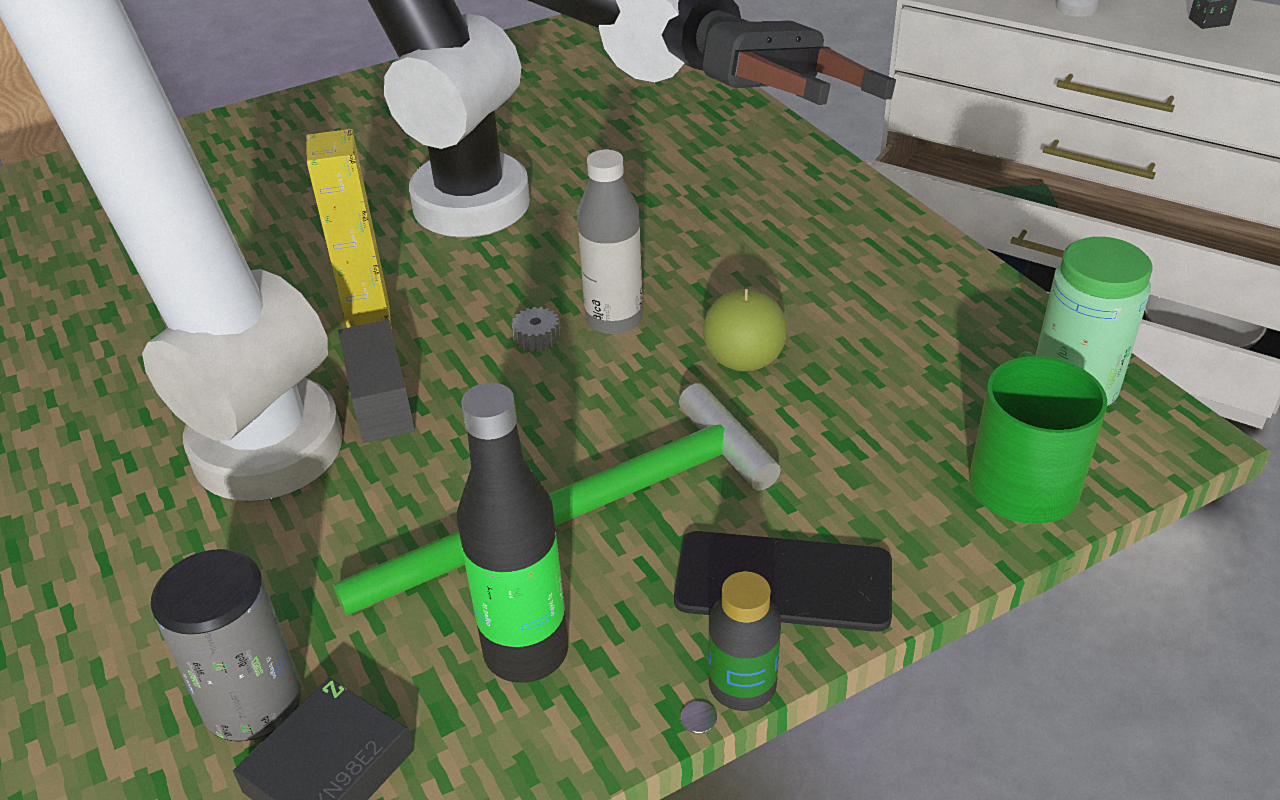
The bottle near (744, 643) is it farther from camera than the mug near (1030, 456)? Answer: No.
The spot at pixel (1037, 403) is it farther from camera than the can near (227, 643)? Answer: Yes.
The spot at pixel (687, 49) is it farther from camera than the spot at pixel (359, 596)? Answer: Yes.
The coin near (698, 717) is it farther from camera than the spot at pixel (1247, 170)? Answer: No.
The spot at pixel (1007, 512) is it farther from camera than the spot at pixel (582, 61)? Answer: No.
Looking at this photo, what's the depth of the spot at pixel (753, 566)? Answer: The spot at pixel (753, 566) sits about 89.7 cm away.
